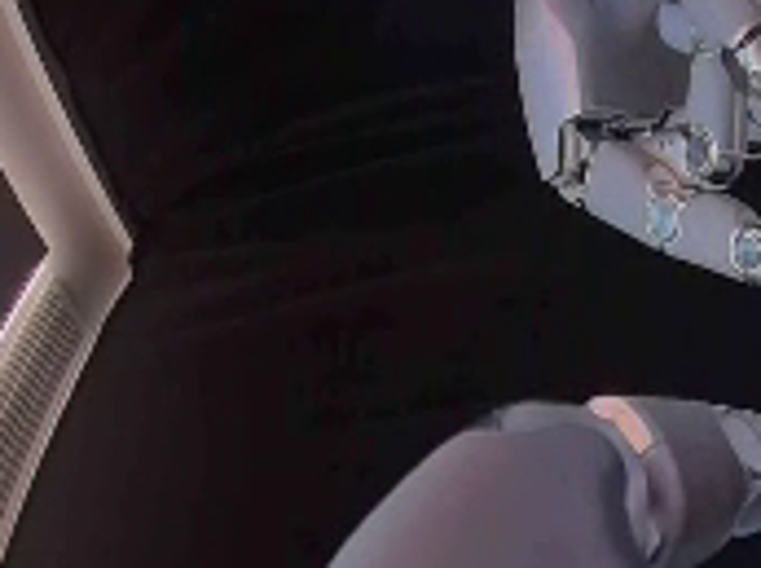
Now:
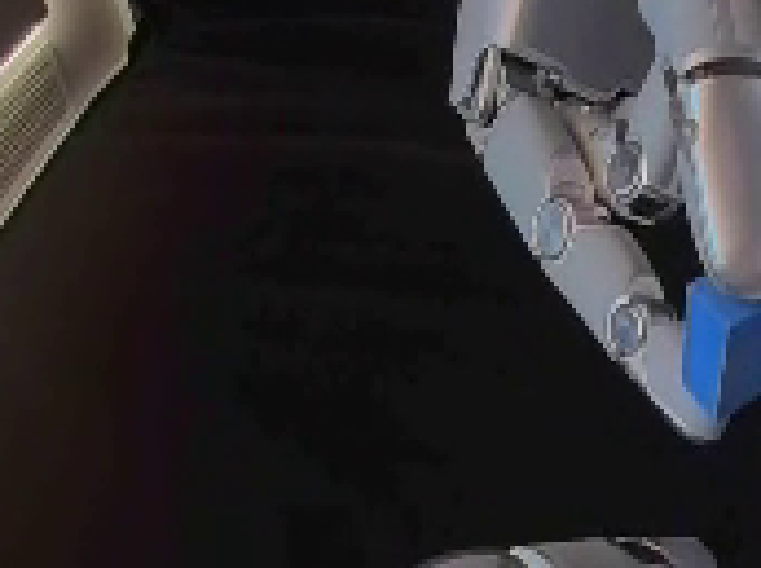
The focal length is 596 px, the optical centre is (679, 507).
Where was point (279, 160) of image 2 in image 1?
[292, 325]
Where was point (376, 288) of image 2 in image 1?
[406, 412]
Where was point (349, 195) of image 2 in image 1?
[365, 336]
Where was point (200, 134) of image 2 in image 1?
[213, 324]
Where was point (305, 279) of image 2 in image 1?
[339, 424]
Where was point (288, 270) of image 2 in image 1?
[321, 421]
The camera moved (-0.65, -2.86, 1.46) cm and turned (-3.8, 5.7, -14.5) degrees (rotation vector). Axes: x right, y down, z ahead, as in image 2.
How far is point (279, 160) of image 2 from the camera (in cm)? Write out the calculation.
Match in image 1: (292, 325)
Lens distortion: too large to triangulate
Depth by eye: about 93.1 cm
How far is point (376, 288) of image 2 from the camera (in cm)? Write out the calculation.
Match in image 1: (406, 412)
Lens distortion: too large to triangulate
Depth by eye: about 85.1 cm
